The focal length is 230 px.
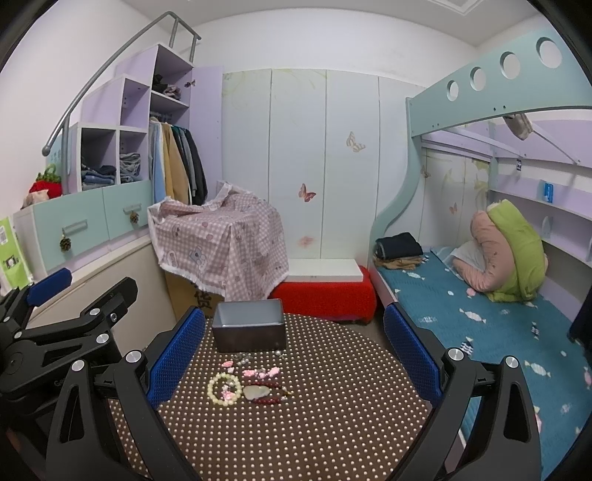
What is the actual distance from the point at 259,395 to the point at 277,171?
1.499m

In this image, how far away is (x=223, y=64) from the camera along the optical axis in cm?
132.2

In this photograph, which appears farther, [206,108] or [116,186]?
[206,108]

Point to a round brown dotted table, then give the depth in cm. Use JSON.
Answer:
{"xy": [333, 426], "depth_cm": 25.8}

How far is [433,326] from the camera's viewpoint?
0.841 meters

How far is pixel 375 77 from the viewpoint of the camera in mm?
1290

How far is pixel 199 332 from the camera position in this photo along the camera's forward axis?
10.4 centimetres

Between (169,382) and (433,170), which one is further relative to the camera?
(433,170)

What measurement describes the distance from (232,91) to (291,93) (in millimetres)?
450

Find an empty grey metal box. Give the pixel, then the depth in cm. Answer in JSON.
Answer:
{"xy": [249, 326], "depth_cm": 40.4}

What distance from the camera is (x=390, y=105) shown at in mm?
1352

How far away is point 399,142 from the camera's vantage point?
1.436m

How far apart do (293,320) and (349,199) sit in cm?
127.4

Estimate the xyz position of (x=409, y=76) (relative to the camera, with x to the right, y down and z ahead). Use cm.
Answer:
(92.1, -134.1, 124.9)

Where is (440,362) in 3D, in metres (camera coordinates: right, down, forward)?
(0.055, 0.043, 0.064)

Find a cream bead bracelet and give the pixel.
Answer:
(224, 387)

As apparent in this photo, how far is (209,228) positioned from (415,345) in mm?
975

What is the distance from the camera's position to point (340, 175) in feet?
5.135

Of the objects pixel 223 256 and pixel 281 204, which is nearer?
pixel 223 256

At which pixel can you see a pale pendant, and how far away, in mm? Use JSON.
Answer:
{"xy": [265, 393], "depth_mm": 317}

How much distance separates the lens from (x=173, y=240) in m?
0.988
